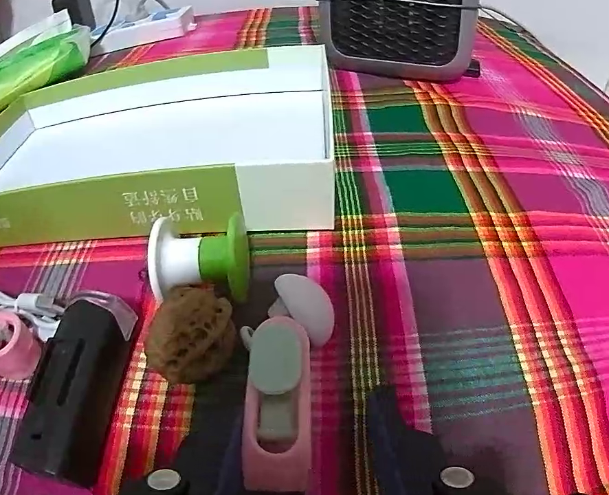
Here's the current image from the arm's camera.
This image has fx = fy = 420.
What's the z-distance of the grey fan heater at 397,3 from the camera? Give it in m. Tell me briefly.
In camera coordinates, the grey fan heater at 397,3 has a depth of 0.259 meters.
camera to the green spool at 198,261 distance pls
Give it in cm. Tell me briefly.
From the lens, the green spool at 198,261 is about 14.1 centimeters away.
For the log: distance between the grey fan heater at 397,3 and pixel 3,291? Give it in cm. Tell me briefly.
The Euclidean distance from the grey fan heater at 397,3 to pixel 3,291 measures 29.9 centimeters.
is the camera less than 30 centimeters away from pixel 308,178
yep
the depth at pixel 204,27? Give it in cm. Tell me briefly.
Along the camera's viewing axis, pixel 204,27 is 46.6 centimeters out.
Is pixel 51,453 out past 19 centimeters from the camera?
nope
